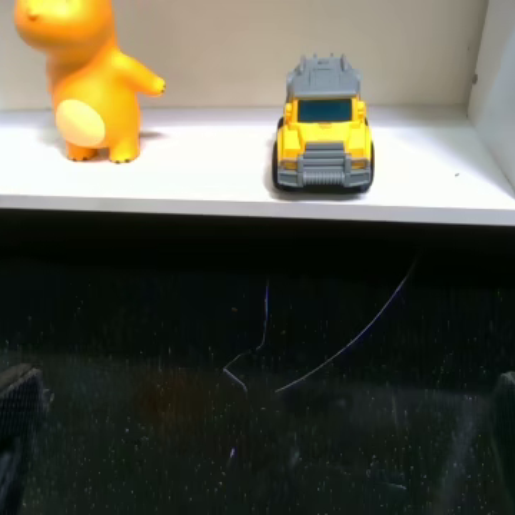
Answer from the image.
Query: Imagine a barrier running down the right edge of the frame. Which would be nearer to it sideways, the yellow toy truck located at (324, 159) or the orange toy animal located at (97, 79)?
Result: the yellow toy truck
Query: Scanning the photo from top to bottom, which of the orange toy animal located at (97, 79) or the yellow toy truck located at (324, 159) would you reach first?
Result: the orange toy animal
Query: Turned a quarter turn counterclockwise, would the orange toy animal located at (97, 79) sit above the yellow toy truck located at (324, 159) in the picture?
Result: no
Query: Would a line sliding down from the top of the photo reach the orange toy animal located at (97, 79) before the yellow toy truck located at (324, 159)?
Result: yes
